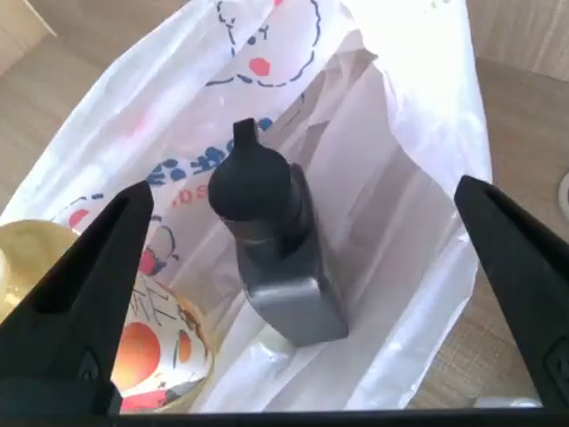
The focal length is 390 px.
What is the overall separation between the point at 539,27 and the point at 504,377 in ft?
0.709

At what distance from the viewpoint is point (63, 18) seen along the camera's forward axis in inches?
17.66

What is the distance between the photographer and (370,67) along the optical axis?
259mm

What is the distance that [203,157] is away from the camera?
232 millimetres

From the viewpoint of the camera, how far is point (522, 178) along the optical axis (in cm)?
25.7

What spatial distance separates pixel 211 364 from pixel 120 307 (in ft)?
0.469

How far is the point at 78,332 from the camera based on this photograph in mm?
75

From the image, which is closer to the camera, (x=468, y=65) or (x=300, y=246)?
(x=300, y=246)

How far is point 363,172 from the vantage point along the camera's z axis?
0.828ft

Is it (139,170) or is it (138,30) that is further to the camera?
(138,30)

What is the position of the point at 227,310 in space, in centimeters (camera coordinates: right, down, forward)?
(-3.6, 6.0, 24.0)

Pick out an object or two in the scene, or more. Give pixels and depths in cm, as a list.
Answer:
- shopping bag [390,178]: 24.2 cm

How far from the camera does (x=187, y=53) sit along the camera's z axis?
0.647 ft

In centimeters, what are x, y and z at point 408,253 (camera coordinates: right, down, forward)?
(6.8, 2.2, 21.4)

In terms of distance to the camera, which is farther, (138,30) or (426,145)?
(138,30)

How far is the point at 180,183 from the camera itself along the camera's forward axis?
0.782 feet

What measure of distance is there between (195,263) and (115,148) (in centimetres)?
9.9

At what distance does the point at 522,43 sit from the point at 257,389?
279mm
